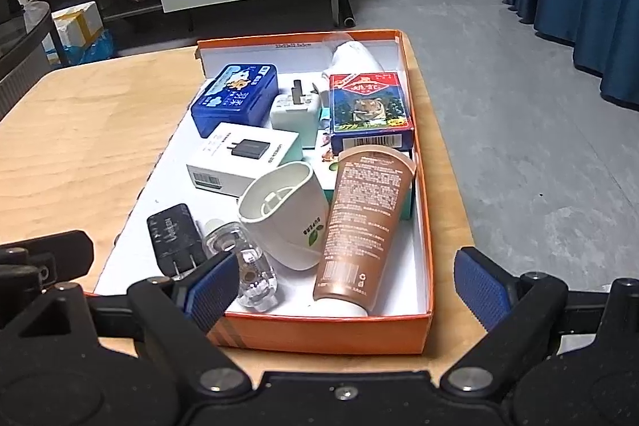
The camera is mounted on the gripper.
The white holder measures 52 mm across.
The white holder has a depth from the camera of 236 mm.
